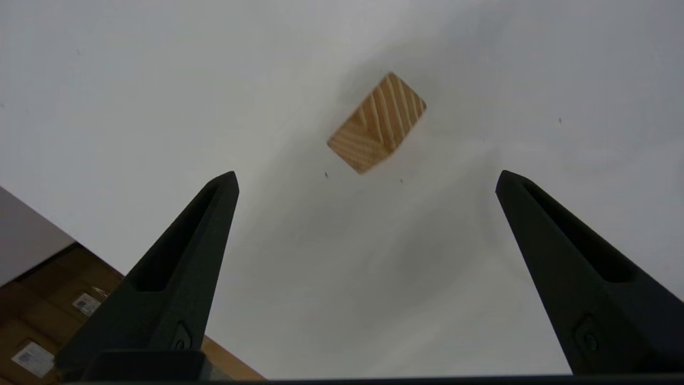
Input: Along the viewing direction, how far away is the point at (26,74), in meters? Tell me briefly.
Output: The point at (26,74) has a depth from the camera of 0.183 meters.
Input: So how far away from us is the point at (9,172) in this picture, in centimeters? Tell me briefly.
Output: From the viewpoint of this photo, the point at (9,172) is 20.7 centimeters away.
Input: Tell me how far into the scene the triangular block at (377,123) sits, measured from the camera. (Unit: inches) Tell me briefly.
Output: Relative to the camera, the triangular block at (377,123) sits at a depth of 6.0 inches.
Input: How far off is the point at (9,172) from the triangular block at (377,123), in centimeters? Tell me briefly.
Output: Between the triangular block at (377,123) and the point at (9,172), the distance is 22.5 centimeters.
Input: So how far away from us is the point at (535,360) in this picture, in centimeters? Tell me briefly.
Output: Measured from the camera, the point at (535,360) is 21.4 centimeters away.
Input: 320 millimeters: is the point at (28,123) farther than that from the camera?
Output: Nope
